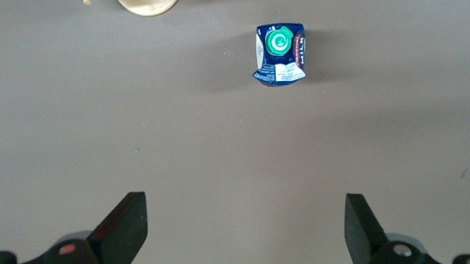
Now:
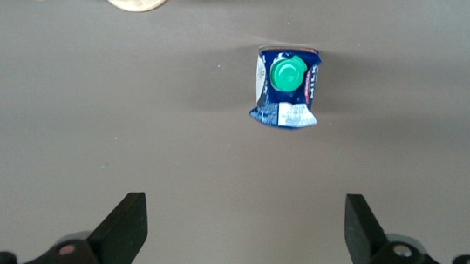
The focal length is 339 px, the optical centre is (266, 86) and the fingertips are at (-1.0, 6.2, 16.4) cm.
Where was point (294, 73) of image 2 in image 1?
[284, 40]
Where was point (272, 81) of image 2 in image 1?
[267, 48]
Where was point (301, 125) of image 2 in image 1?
[294, 79]
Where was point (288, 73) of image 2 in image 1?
[279, 41]
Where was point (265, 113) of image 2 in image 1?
[265, 73]
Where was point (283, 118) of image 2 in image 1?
[280, 76]
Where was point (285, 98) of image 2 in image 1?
[279, 61]
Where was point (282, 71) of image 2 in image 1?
[275, 40]
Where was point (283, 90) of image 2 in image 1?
[276, 54]
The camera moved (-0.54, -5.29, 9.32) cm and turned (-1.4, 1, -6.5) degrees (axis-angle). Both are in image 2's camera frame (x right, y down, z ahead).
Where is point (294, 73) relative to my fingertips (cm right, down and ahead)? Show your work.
Same point in image 1: (284, 40)
Lens distortion: small
With the camera's turn undone = (284, 40) rotated by (1.4, -1, 6.5) degrees = (284, 34)
Disparity in y = 34 - 73 = -39 px
Pixels from centre = 34 - 86 = -52 px
Depth = (focal length · move down - pixels from centre · move ahead) / disparity = (339 · (-5.29) - (-52) · 9.32) / (-39) = (-1793.31 - (-484.64)) / (-39) = -1308.67 / (-39) = 33.6 cm
Right of the camera = (x - centre x) · depth / focal length = (294 - 266) · 33.6 / 339 = 2.8 cm
Down from the camera = (y - centre y) · depth / focal length = (73 - 86) · 33.6 / 339 = -1.3 cm
Offset = (right, down, depth) - fingertips = (2.8, -1.3, 33.6) - (-1.0, 6.2, 16.4) = (3.8, -7.5, 17.2) cm
Would closing now pinch that exact spot? no
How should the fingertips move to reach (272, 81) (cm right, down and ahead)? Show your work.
Same point in image 1: (267, 48)
Lens distortion: small
With the camera's turn undone = (267, 48) rotated by (1.4, -1, 6.5) degrees = (266, 40)
Disparity in y = 40 - 81 = -41 px
Pixels from centre = 40 - 86 = -46 px
Depth = (focal length · move down - pixels from centre · move ahead) / disparity = (339 · (-5.29) - (-46) · 9.32) / (-41) = (-1793.31 - (-428.72)) / (-41) = -1364.59 / (-41) = 33.3 cm
Right of the camera = (x - centre x) · depth / focal length = (272 - 266) · 33.3 / 339 = 0.6 cm
Down from the camera = (y - centre y) · depth / focal length = (81 - 86) · 33.3 / 339 = -0.5 cm
Offset = (right, down, depth) - fingertips = (0.6, -0.5, 33.3) - (-1.0, 6.2, 16.4) = (1.6, -6.7, 16.9) cm
Would closing now pinch that exact spot? no
